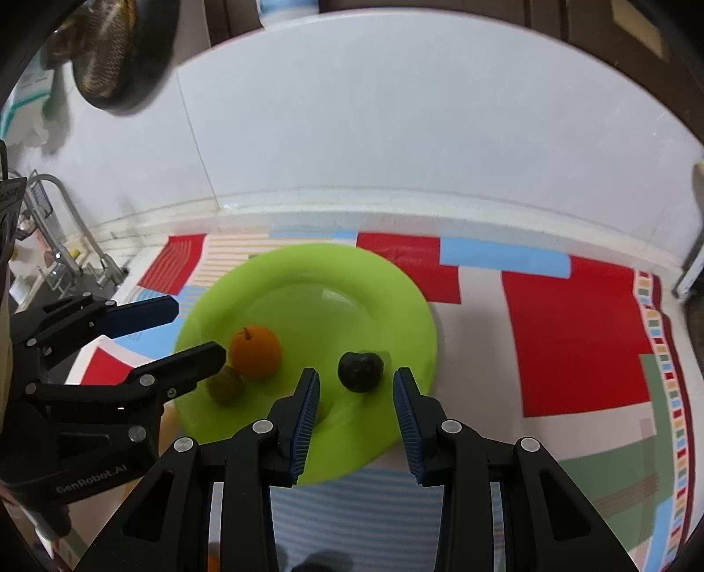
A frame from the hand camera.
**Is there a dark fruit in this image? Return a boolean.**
True

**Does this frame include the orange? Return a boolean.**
True

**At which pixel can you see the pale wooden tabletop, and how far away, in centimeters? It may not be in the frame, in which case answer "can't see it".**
can't see it

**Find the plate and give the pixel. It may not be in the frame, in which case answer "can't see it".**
325,281

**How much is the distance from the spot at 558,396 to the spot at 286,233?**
31.2 cm.

